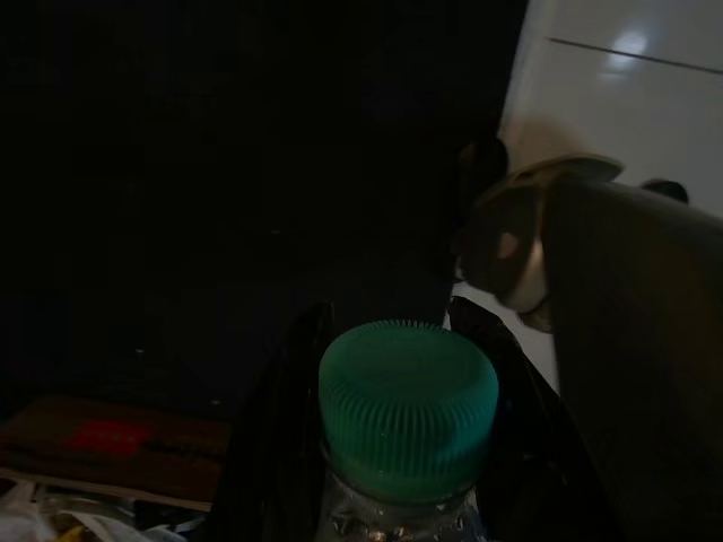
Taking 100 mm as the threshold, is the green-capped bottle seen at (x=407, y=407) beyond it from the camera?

No

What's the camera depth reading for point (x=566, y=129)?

Approximately 609 mm

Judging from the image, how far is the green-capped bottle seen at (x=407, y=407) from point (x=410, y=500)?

Approximately 15 mm

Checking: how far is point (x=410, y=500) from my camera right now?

Approximately 68 mm

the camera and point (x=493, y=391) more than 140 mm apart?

No

